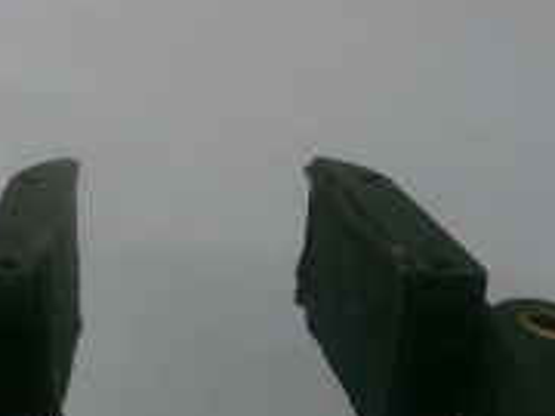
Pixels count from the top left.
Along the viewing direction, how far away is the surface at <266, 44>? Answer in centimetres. It's about 27.0 centimetres away.
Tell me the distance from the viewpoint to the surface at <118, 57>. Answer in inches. Depth: 10.4 inches.
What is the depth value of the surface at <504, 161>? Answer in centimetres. 22.9 centimetres from the camera.
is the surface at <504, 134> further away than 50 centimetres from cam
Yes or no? No
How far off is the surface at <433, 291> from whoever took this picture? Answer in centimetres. 7.7 centimetres, roughly.
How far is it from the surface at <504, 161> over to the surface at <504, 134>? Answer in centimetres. My estimate is 1.4 centimetres.
